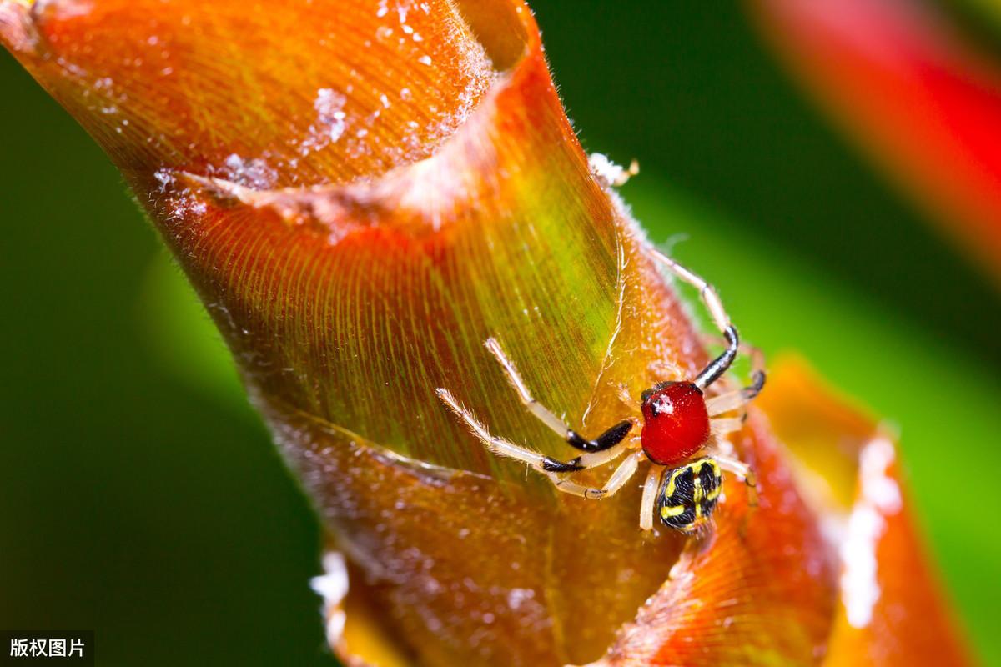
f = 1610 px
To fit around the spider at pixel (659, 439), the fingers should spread 12 mm.
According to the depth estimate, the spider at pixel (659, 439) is 71 mm from the camera.
